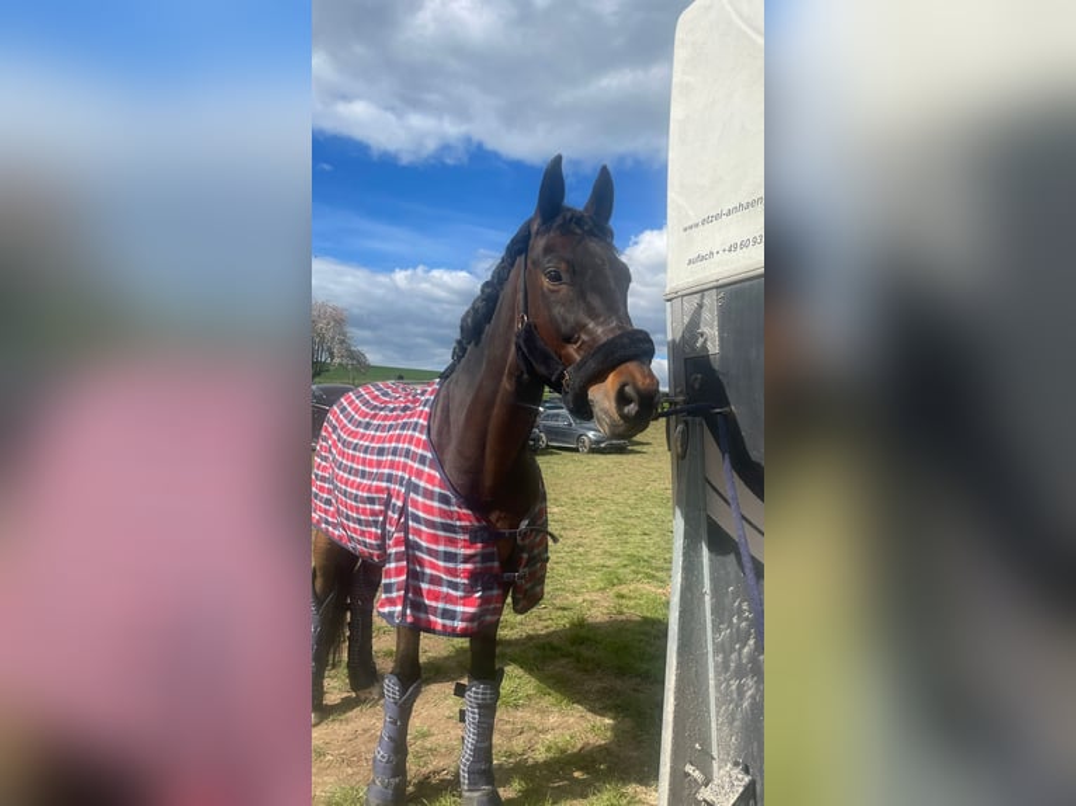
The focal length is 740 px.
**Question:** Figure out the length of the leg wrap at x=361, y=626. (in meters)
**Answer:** Roughly 0.55 metres at its longest.

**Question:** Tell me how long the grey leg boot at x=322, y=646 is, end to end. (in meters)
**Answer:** I'd guess 0.53 metres.

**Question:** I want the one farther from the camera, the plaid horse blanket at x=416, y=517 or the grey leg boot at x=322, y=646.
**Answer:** The grey leg boot.

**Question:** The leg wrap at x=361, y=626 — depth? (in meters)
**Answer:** Somewhere near 3.16 metres.

